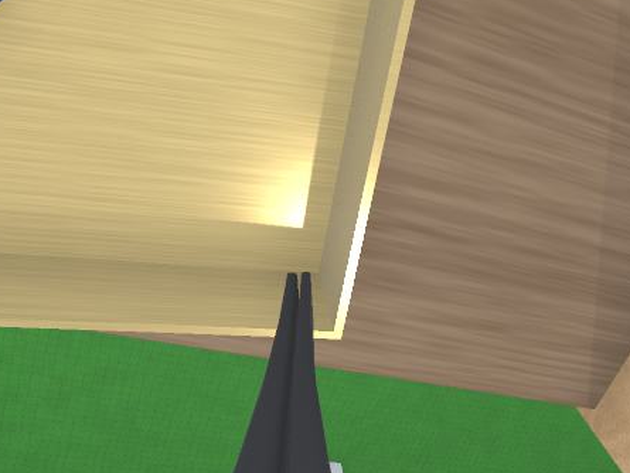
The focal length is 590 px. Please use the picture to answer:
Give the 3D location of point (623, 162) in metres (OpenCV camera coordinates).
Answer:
(0.163, -0.039, 0.302)

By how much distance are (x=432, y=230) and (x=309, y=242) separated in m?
0.065

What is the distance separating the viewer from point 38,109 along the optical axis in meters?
0.249

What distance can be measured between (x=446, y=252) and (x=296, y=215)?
86 mm

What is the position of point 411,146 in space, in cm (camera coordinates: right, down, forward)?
(4.7, -4.4, 28.2)

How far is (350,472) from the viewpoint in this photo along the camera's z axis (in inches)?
67.50

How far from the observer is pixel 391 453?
1.703 m

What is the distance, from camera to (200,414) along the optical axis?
60.41 inches

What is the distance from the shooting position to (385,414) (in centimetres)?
162.6

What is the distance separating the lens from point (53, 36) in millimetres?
236

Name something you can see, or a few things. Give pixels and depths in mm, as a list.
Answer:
- bin [146,89]: 250 mm

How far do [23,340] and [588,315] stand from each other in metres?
1.310

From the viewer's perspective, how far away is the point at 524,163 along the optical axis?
29.4cm

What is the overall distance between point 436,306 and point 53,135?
8.32 inches

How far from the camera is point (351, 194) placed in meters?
0.250
